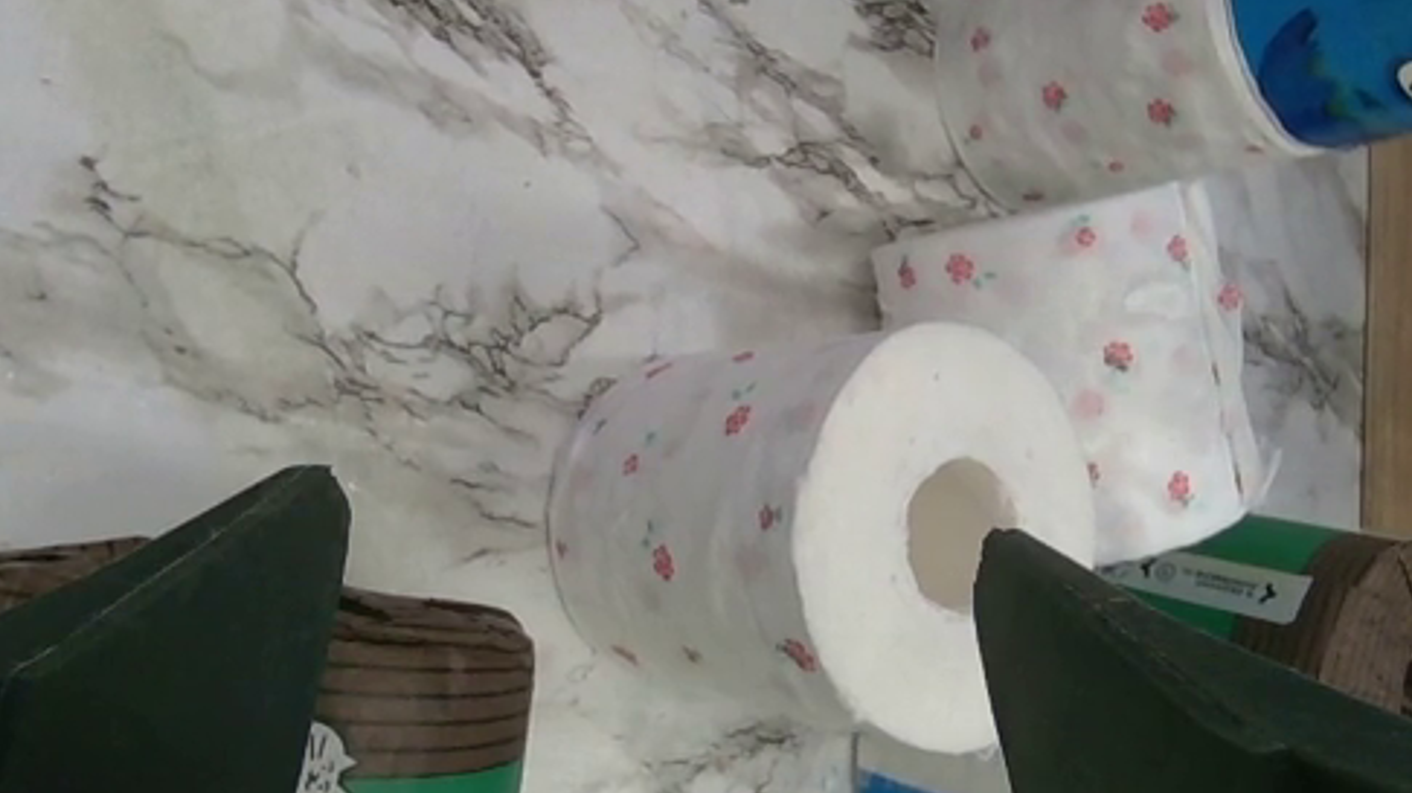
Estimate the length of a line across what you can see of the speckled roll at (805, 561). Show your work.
Actual size ≈ 10.0 cm
Endpoints: (760, 706), (877, 335)
Size in pixels = √((877 − 760)² + (706 − 335)²) = 389 px
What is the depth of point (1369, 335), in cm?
66.9
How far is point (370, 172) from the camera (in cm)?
31.7
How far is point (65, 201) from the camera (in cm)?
27.1
